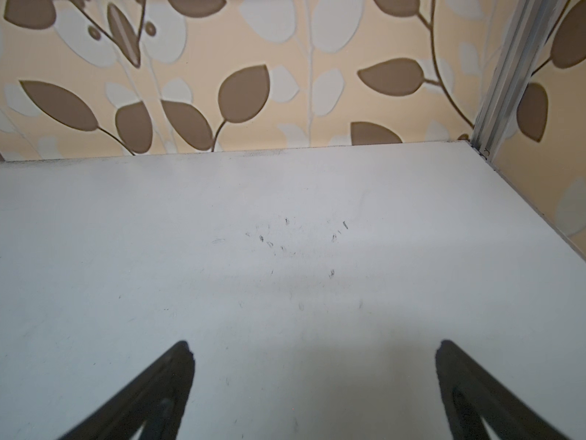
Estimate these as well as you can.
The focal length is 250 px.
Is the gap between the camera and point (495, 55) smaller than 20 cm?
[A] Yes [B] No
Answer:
[B]
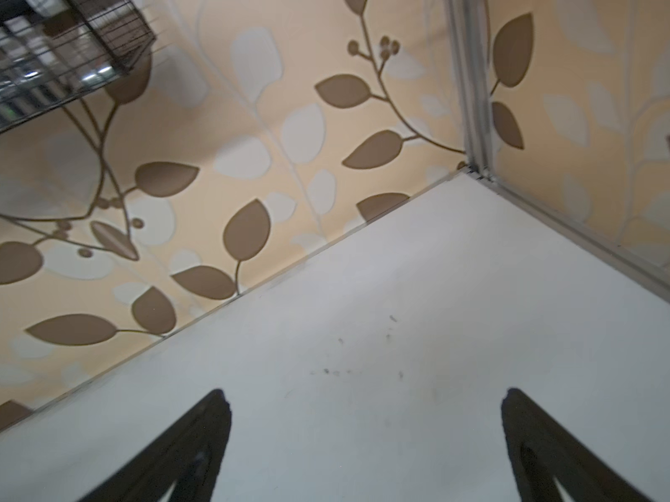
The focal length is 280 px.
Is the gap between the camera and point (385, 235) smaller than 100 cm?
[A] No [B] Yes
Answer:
[B]
